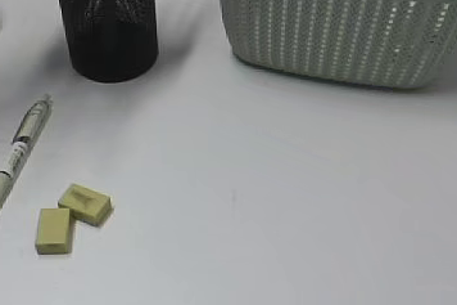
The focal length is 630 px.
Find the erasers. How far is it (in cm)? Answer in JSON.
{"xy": [54, 231], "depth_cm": 39.8}
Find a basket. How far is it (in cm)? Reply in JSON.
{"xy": [347, 19], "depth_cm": 43.6}
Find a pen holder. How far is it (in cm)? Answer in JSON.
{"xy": [105, 19], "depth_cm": 46.8}
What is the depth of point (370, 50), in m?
0.45
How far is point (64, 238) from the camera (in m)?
0.39
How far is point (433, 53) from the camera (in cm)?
44.2
